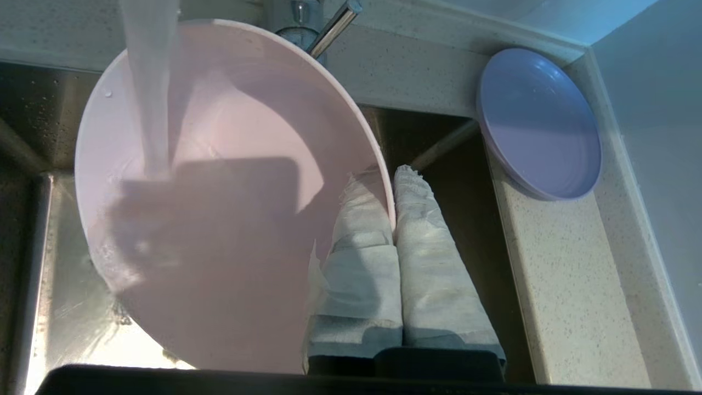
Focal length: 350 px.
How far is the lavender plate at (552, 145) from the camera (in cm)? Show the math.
Actual span ≈ 20.6 cm
Opposite edges: (491, 57), (586, 195)
Span in the image = √((586 - 491)² + (195 - 57)²) = 168 px
Depth = focal length · actual span / span in the image = 350 · 20.6 / 168 = 42.9 cm
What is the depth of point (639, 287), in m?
0.43
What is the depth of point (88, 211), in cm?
12.7
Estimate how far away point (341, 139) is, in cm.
13.4
